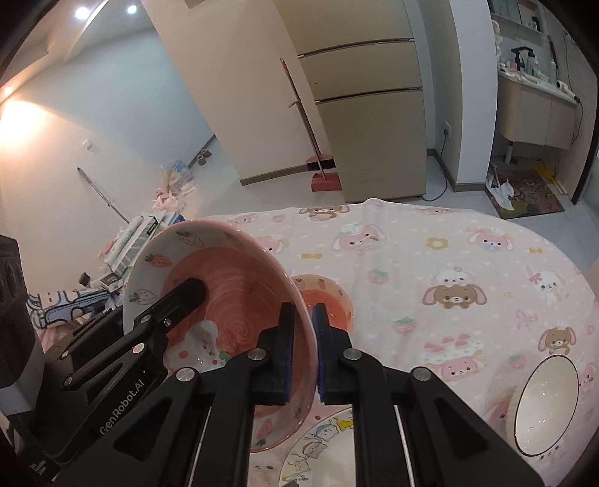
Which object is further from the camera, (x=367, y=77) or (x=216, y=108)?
(x=216, y=108)

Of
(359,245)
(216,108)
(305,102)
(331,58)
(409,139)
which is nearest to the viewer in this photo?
(359,245)

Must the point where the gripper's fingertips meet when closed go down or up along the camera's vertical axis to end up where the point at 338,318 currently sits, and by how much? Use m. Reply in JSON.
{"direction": "down", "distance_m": 0.046}

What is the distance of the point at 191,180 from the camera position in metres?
2.60

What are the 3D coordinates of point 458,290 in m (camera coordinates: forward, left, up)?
(0.256, -0.219, -0.056)

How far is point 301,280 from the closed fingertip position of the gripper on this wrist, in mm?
155

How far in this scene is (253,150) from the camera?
5.569ft

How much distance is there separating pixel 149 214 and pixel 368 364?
0.66 m

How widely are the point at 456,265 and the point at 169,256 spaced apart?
0.35 m

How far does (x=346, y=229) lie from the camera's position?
38.5 centimetres

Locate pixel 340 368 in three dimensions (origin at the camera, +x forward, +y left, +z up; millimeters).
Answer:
(73, -15, -42)

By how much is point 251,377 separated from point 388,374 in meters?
0.05

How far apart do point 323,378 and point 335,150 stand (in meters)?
1.21

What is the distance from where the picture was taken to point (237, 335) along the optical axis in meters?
0.15

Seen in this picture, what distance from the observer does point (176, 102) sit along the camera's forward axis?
2.40 meters

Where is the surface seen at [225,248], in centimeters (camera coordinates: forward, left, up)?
(12.5, 4.1, 0.1)

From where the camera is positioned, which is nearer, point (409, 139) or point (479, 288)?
point (479, 288)

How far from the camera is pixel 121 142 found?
70.04 inches

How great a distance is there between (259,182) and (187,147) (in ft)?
5.66

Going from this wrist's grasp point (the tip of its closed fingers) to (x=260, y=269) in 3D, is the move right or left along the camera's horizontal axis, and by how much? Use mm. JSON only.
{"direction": "left", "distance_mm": 23}

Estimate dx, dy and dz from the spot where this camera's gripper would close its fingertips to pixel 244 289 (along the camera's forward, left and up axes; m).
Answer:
(0.013, 0.036, 0.011)

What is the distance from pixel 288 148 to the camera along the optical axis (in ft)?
5.36

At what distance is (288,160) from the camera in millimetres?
1730

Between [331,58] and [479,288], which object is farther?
[331,58]

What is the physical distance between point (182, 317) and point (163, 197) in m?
2.56

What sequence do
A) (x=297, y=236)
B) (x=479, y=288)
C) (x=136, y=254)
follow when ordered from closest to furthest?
(x=479, y=288) → (x=297, y=236) → (x=136, y=254)

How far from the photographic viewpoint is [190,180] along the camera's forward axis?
2590 mm
